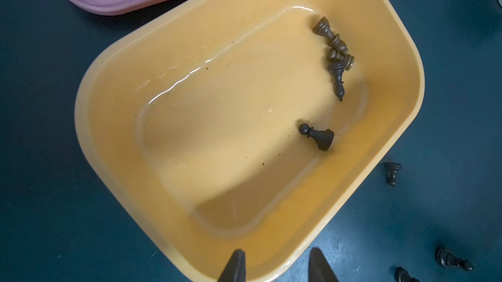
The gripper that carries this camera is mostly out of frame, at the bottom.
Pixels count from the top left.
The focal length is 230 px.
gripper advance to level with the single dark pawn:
14 cm.
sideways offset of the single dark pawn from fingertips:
Right by 4 cm.
